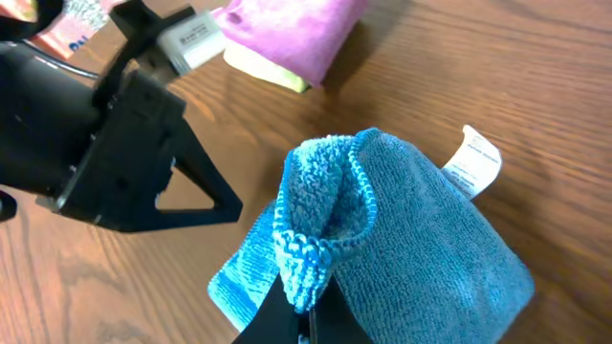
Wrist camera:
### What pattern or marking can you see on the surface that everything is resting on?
Wood grain

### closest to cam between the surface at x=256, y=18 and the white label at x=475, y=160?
white label at x=475, y=160

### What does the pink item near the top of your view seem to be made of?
It seems to be made of soft fabric.

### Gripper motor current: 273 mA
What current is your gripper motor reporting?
273 mA

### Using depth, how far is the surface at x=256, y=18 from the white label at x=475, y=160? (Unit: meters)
0.252

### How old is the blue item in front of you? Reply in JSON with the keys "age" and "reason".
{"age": null, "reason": "A photo can't show how old it is."}

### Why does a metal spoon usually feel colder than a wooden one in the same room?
Metal conducts heat away from your skin faster than wood does.

